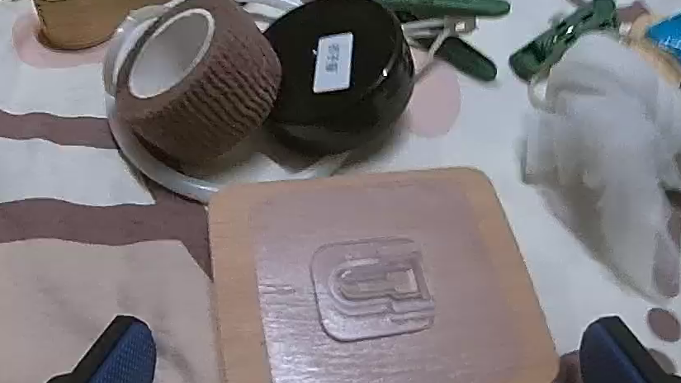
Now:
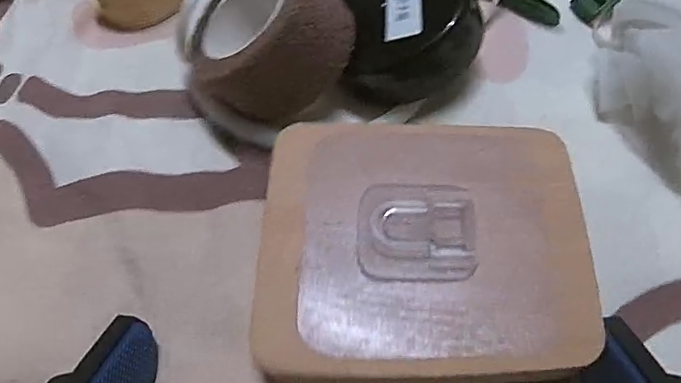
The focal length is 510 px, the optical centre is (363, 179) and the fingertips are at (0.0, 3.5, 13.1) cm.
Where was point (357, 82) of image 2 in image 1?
[280, 131]
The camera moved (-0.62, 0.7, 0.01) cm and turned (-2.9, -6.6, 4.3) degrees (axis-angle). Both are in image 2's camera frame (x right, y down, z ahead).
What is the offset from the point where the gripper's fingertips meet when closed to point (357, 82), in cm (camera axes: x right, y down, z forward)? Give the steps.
In image 1: (280, 131)
Lens distortion: small
Corrected for the turn = (280, 131) rotated by (2.9, 6.6, -4.3) degrees = (335, 110)
Shift in y = 110 − 82 = 28 px
Pixels from centre = 110 − 179 = -69 px
Depth = (focal length × move down − pixels from centre × move ahead) ÷ shift = (510 × 0.7 − (-69) × 0.01) ÷ 28 = (357 − (-0.69)) ÷ 28 = 357.69 ÷ 28 = 12.8 cm
Right of the camera = (x − centre x) × depth ÷ focal length = (357 − 363) × 12.8 ÷ 510 = -0.2 cm
Down from the camera = (y − centre y) × depth ÷ focal length = (82 − 179) × 12.8 ÷ 510 = -2.4 cm
Offset = (right, down, depth) − fingertips = (-0.2, -2.4, 12.8) − (0.0, 3.5, 13.1) = (-0.2, -5.9, -0.3) cm
Would closing now pinch that exact spot? no
